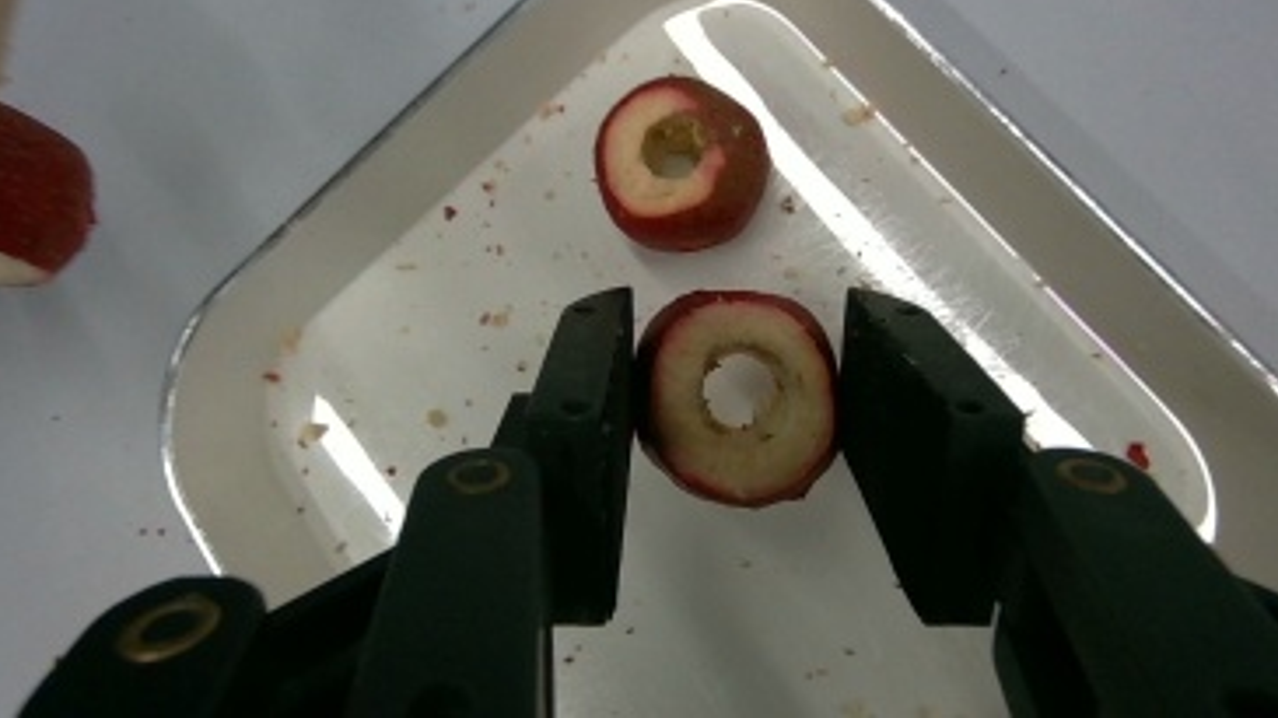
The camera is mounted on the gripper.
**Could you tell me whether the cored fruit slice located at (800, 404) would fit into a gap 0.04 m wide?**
yes

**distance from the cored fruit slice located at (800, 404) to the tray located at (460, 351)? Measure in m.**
0.083 m

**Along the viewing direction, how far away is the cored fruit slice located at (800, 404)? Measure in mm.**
83 mm

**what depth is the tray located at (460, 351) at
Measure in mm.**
145 mm

